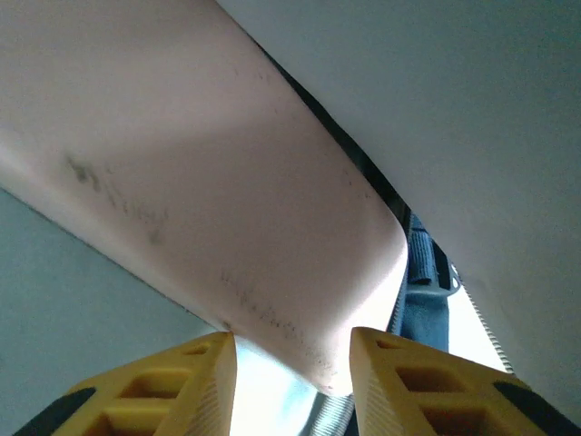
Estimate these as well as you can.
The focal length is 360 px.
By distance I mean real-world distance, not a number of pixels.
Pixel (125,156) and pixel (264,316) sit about 5.9 cm from each other.
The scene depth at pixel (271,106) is 11.8 cm.
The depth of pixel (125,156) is 8.9 cm.
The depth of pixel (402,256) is 14.4 cm.
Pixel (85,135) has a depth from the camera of 8.4 cm.
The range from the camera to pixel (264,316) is 10.5 cm.
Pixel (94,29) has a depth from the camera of 8.9 cm.
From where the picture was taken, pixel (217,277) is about 9.9 cm away.
